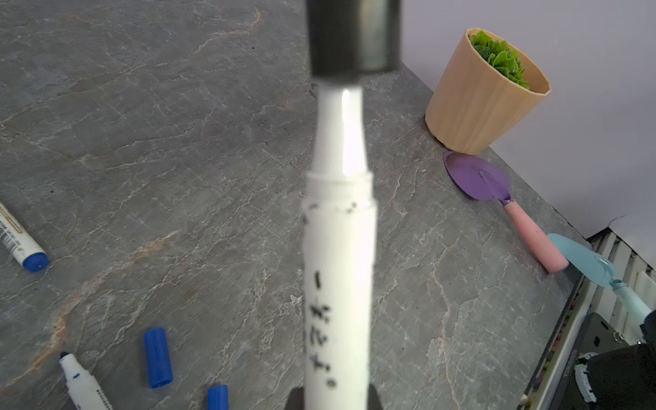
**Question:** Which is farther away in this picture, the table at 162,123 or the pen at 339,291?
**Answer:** Of the table at 162,123 and the pen at 339,291, the one with the larger depth is the table.

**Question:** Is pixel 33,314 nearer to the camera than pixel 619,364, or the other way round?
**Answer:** Pixel 619,364 and pixel 33,314 differ in depth, and the closer of them is pixel 33,314.

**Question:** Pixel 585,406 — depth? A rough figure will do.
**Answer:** In this image, the depth of pixel 585,406 is roughly 295 millimeters.

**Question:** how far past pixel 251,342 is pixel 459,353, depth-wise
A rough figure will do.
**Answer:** The camera's distance to pixel 459,353 is greater than its distance to pixel 251,342 by 58 millimeters.

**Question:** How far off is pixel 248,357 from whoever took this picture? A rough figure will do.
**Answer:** Along the camera's viewing axis, pixel 248,357 is 227 millimeters out.

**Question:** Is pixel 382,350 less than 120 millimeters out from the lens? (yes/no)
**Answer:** no

